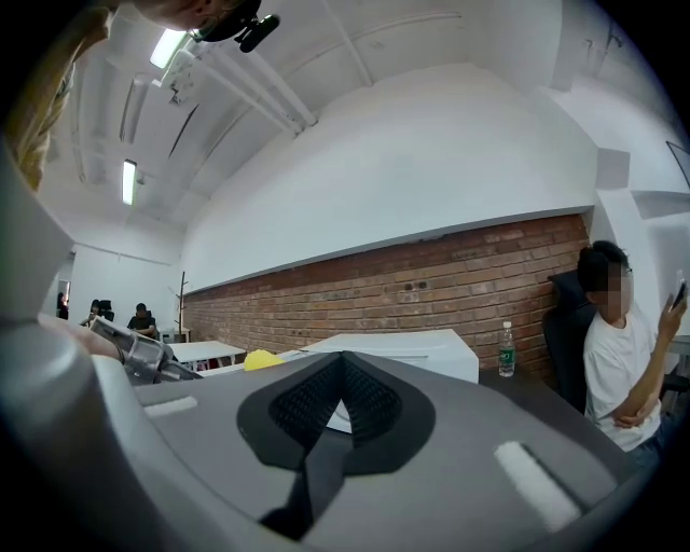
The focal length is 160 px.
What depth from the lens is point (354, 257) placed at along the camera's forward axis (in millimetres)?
935

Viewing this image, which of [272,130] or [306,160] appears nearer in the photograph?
[306,160]

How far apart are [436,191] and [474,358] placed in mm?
708

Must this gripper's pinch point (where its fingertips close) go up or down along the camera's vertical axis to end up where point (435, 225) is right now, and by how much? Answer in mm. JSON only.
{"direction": "up", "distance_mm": 261}

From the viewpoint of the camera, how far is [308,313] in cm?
103.6

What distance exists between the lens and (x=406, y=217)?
70.2cm

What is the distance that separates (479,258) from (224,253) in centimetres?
212.0

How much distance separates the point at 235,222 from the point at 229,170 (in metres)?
1.199

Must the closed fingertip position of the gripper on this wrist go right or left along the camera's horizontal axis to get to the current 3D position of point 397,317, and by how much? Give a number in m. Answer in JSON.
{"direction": "right", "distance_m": 0.266}

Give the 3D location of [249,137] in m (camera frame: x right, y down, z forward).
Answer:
(-1.155, -1.647, 1.453)

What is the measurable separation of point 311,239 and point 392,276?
51.4 cm

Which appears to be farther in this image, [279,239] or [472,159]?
[279,239]

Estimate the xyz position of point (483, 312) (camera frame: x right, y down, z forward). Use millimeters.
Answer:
(623, 174, 595)

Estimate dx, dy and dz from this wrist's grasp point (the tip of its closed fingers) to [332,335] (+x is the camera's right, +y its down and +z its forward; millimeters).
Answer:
(-69, 318, 826)

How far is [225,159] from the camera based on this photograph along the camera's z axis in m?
1.665

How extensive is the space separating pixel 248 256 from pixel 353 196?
0.991m

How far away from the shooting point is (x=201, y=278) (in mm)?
1844

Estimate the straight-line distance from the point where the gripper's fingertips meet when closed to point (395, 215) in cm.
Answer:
74.6

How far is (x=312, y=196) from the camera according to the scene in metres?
1.004

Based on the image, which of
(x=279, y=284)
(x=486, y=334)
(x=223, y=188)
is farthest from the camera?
(x=223, y=188)

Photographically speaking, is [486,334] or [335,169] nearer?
[486,334]

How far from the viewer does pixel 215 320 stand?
1733 mm

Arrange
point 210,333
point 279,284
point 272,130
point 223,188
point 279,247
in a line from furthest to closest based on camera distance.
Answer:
point 223,188 → point 210,333 → point 272,130 → point 279,284 → point 279,247

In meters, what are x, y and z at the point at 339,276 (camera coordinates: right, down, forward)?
(-0.037, 0.017, 0.965)

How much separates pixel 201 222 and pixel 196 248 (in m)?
0.524

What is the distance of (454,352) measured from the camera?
284 millimetres

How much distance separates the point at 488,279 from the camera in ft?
1.971
